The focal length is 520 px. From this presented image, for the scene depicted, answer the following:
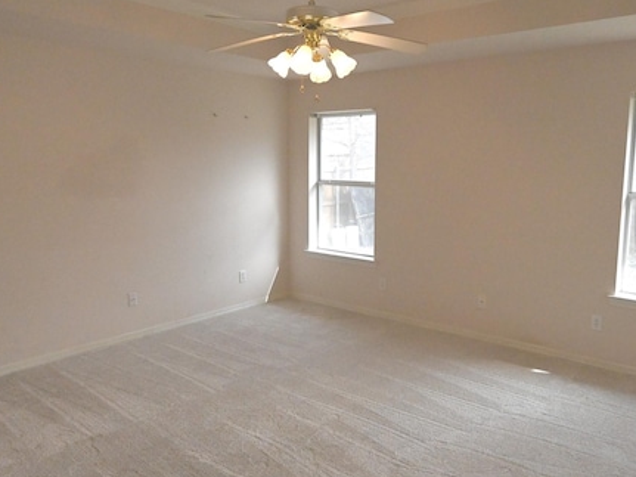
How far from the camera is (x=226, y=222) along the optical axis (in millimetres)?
5204

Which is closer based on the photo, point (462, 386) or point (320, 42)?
point (320, 42)

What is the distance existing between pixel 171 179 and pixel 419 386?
278 centimetres

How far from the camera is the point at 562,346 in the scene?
3944 mm

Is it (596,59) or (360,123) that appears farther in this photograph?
(360,123)

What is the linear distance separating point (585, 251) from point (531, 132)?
39.4 inches

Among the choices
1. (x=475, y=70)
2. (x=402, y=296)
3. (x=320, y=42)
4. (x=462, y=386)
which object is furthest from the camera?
(x=402, y=296)

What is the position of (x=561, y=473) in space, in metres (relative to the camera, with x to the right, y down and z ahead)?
(1.20, 1.15, 2.48)

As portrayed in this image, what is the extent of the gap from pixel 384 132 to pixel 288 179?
134 centimetres

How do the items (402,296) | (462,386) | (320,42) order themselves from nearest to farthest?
(320,42)
(462,386)
(402,296)

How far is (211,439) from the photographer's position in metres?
2.90

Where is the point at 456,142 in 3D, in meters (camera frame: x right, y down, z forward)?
(1.19, -0.82, 4.36)

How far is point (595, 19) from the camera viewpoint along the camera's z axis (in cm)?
296

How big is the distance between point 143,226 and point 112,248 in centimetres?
32

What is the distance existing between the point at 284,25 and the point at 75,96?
2.31 m

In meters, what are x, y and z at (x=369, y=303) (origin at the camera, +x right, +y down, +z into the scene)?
(0.53, 0.65, 5.21)

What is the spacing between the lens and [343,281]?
5403 mm

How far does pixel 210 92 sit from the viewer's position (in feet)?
16.0

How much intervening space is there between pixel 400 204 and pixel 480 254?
90 centimetres

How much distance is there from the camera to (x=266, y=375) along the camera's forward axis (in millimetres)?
3730

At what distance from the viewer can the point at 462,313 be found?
4528mm

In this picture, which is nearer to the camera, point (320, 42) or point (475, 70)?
point (320, 42)

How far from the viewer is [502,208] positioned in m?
4.15
